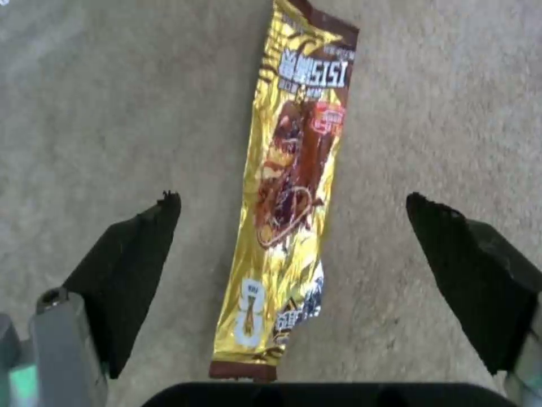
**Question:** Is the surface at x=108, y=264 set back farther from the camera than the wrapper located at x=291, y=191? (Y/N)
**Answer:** N

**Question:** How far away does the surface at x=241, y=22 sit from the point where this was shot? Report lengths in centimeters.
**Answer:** 22.2 cm

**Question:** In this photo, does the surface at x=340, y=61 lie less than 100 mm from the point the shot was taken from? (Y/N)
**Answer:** N

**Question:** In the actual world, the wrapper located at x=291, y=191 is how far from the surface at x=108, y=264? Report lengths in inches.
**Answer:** 5.4 in

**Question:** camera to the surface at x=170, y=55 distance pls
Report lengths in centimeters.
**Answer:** 21.2 cm

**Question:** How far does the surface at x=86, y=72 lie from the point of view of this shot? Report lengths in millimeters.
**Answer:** 203 mm

